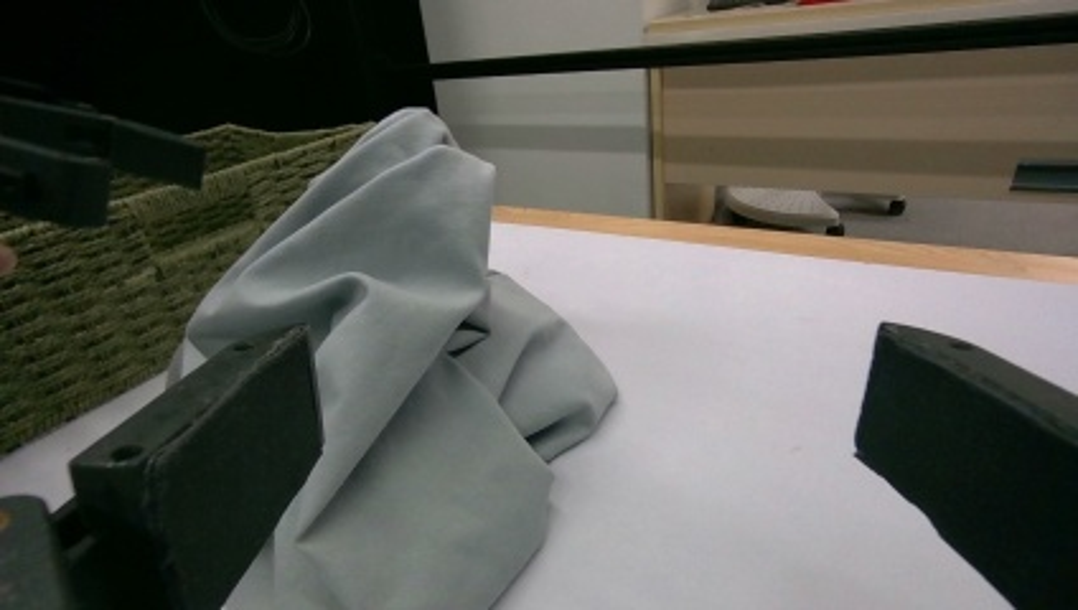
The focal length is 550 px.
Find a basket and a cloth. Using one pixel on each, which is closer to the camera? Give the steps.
Basket: at (105, 285), depth ~ 35.9 cm
Cloth: at (466, 387), depth ~ 24.5 cm
Depths: 24.5 < 35.9
Answer: cloth
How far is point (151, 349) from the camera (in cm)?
38.8
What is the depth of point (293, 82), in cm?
153.2
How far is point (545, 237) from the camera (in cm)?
53.3
